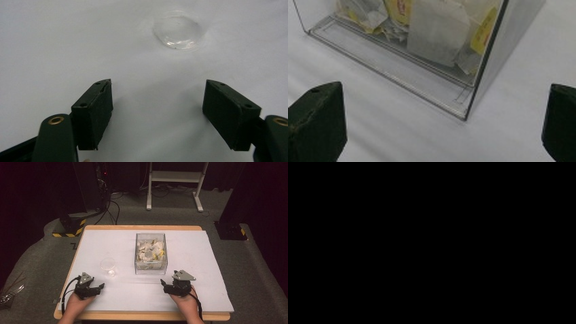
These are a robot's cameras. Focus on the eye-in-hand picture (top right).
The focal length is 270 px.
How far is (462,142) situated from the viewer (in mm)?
172

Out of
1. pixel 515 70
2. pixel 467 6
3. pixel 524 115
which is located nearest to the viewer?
pixel 467 6

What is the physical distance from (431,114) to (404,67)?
1.88 inches

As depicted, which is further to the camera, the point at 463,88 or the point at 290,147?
the point at 463,88

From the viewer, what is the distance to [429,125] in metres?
0.179

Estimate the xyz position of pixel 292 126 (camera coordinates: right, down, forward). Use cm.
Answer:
(-3.5, 1.1, 6.5)

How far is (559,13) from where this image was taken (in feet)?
0.903

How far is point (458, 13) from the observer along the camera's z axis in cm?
16.1

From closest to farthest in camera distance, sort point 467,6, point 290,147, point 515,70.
point 290,147, point 467,6, point 515,70

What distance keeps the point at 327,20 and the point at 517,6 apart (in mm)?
169

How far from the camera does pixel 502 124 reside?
18.4cm

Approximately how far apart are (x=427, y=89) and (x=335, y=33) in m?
0.098

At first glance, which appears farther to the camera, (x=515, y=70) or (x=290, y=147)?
(x=515, y=70)

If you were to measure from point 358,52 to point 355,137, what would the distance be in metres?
0.078

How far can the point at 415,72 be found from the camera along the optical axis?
20.9cm

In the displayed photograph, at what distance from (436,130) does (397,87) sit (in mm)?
45

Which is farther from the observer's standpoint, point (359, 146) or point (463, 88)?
point (463, 88)

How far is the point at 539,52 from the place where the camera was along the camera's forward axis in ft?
0.768

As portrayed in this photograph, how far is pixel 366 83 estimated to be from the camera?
198 mm

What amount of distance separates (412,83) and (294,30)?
118 mm

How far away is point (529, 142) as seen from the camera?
0.177m

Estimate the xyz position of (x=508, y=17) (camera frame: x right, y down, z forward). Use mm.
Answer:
(36, -30, 130)

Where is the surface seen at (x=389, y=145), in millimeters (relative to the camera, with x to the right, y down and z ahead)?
(-27, 41, 167)
